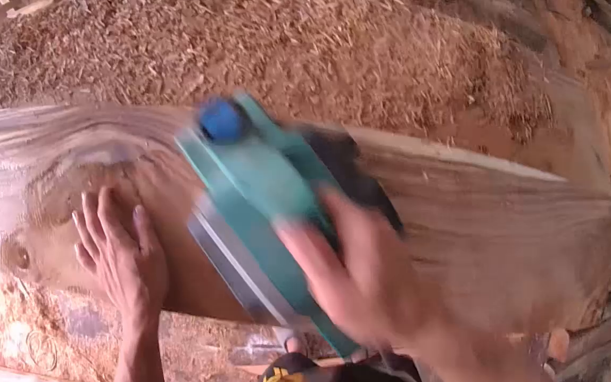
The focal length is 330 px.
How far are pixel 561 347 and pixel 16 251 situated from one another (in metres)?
2.44

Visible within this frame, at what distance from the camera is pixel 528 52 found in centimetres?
52.2

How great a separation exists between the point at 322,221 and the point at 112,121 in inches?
12.81

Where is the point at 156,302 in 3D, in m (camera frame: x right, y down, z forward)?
(-0.163, 0.120, 0.317)

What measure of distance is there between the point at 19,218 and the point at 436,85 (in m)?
0.67

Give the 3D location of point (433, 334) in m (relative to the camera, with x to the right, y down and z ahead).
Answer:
(0.093, 0.098, 0.203)

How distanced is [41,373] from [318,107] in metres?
1.87

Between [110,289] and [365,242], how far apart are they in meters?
0.29

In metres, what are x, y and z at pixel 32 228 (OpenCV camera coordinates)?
(-0.377, 0.040, 0.336)

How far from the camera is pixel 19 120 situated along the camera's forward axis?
0.35 meters

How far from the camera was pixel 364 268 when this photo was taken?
0.649 ft

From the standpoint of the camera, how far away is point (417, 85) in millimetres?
471

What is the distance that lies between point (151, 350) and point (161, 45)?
429mm

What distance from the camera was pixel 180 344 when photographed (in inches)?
47.72

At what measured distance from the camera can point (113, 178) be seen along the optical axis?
0.36 meters

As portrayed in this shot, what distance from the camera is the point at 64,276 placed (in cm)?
33.8

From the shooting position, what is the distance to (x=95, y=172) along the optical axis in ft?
1.18

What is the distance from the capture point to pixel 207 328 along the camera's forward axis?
4.061 feet
